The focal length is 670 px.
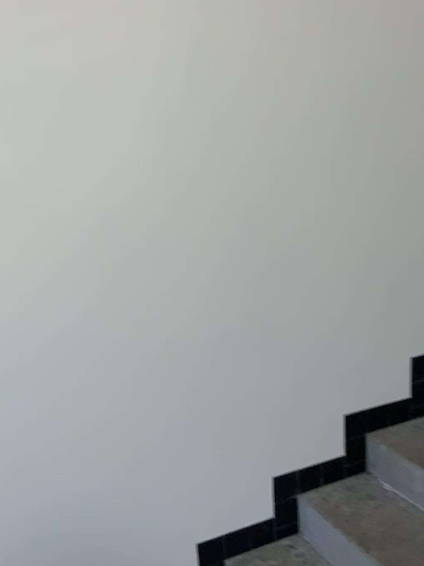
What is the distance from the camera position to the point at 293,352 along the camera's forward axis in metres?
2.24

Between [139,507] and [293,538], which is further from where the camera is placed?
[293,538]

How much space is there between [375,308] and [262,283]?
48 centimetres

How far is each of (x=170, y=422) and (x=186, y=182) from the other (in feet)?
2.42

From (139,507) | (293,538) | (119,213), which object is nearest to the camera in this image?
(119,213)

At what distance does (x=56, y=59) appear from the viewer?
1.71 m

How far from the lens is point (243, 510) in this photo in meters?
2.27

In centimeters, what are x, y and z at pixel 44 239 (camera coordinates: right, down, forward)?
(-45, -12, 179)

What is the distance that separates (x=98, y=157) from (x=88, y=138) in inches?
2.2

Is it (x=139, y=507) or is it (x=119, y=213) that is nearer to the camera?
(x=119, y=213)

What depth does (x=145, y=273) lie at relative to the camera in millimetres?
1942

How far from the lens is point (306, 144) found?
2.10 m

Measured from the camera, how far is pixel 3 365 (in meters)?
1.80

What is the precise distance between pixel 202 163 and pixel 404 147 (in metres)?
0.75

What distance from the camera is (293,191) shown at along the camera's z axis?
2.11 m

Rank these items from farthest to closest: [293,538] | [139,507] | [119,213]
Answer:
[293,538] → [139,507] → [119,213]

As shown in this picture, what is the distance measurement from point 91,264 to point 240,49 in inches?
29.3

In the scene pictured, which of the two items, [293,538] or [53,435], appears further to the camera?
[293,538]

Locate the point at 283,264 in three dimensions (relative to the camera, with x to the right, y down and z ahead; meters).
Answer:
(0.23, -0.06, 2.15)

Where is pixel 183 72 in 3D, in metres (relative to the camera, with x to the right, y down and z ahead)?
(-0.08, -0.59, 1.87)

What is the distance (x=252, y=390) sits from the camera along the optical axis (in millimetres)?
2193

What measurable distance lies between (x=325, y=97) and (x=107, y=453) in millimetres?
1277

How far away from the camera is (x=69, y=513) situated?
198 centimetres
